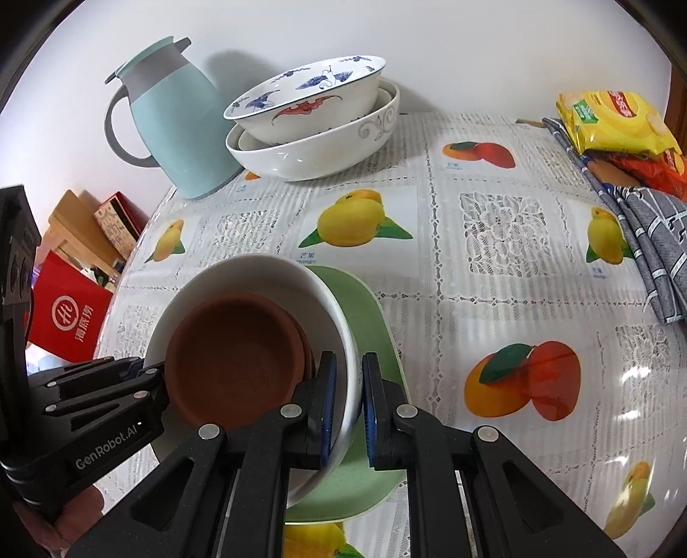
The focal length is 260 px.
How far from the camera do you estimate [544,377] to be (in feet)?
0.414

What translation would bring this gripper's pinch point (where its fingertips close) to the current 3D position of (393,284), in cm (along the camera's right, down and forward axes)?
(3.0, -4.3, 5.1)

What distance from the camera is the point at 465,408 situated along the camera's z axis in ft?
0.437

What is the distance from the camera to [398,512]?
0.112m

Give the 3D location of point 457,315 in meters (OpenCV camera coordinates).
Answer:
(0.070, 0.014, 0.161)

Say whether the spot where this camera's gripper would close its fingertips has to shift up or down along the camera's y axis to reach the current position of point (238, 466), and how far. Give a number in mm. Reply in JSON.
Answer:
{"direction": "down", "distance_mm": 18}

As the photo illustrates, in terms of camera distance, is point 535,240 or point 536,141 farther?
point 536,141

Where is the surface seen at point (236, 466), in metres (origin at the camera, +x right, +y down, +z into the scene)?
(-0.036, 0.055, 0.065)

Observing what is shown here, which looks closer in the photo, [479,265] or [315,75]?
[479,265]

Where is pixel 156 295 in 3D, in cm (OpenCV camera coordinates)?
(-21.5, 0.3, 24.0)

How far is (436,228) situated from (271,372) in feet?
0.517

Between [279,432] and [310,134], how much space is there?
228mm

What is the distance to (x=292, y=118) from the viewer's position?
0.184 m

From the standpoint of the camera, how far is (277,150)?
7.61 inches

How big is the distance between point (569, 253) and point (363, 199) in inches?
7.27

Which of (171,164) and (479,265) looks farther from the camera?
(171,164)

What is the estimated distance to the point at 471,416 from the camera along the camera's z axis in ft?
0.427

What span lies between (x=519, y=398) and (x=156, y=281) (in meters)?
0.359

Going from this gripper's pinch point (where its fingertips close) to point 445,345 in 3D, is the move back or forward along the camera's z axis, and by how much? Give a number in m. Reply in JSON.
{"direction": "forward", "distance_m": 0.024}

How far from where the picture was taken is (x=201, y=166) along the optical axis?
279 mm

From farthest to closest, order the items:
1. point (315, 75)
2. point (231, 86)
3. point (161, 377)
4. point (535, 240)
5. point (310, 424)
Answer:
1. point (231, 86)
2. point (315, 75)
3. point (535, 240)
4. point (161, 377)
5. point (310, 424)

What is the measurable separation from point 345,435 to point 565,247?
21.6cm

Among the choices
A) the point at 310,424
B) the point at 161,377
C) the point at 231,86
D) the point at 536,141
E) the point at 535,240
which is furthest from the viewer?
the point at 231,86

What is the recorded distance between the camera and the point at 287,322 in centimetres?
11.9

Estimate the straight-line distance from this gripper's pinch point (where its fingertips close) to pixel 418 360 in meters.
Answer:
0.048

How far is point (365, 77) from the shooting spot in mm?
168

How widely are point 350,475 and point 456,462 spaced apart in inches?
2.78
